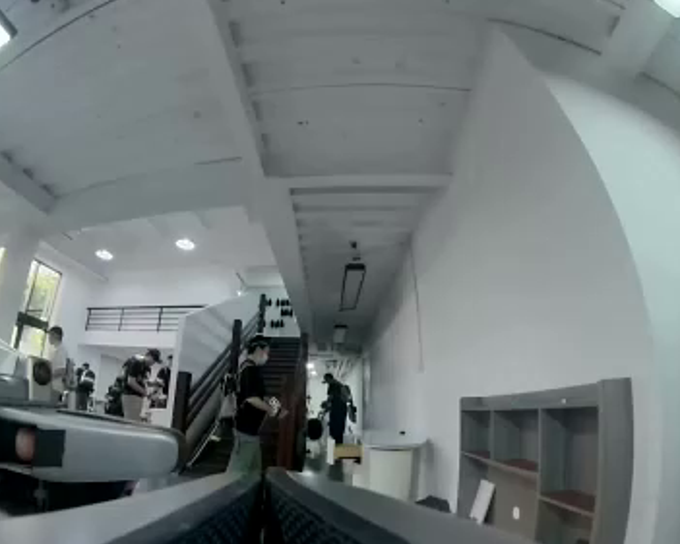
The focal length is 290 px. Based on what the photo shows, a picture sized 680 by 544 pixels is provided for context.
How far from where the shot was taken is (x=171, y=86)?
1.44 m

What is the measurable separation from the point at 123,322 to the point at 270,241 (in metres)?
5.84

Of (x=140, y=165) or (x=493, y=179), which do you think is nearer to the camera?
(x=493, y=179)

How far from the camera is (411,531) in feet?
0.19

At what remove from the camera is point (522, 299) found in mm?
1221

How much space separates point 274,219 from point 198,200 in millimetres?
651

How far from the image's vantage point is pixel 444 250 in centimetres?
218.9

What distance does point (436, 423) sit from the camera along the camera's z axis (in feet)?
6.58

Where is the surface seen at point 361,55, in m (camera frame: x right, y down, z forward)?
(0.153, -1.151, 1.443)

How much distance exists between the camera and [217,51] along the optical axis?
1189mm

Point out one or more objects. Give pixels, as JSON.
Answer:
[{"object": "shelves", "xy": [547, 469]}]

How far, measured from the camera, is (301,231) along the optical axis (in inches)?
116.81

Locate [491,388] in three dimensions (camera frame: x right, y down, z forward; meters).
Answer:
(0.787, 0.557, 1.382)

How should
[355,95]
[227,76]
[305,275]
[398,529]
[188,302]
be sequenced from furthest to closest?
1. [188,302]
2. [305,275]
3. [355,95]
4. [227,76]
5. [398,529]

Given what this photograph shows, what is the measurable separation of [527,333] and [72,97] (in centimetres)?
278.8

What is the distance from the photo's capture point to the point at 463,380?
1.71 metres

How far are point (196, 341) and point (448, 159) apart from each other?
381.4cm

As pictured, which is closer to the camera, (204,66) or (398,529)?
(398,529)
